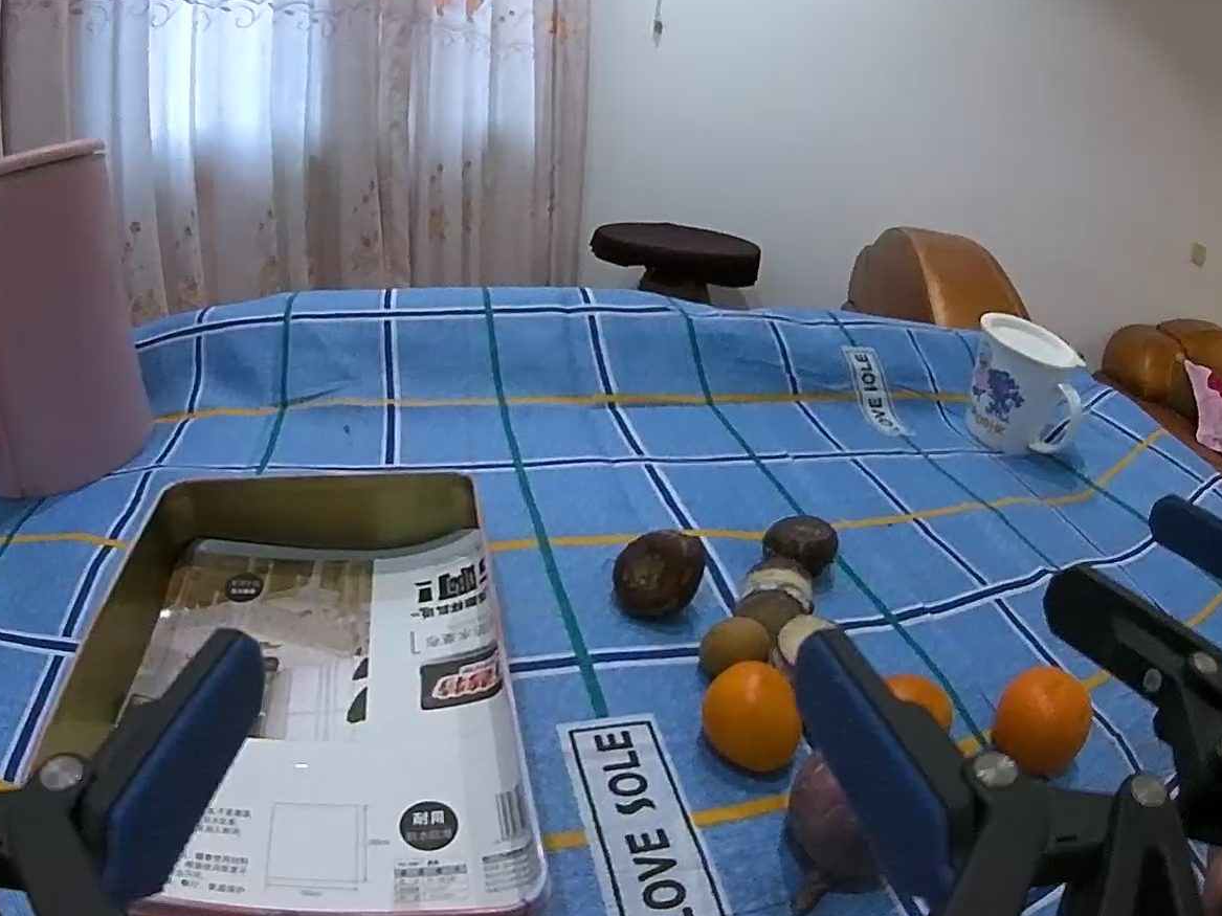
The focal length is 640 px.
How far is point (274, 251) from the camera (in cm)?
122.4
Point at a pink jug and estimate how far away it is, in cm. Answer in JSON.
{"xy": [29, 235], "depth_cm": 27.2}
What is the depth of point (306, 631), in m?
0.255
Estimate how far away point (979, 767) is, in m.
0.061
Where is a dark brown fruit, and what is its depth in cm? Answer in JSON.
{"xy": [658, 570], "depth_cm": 27.1}
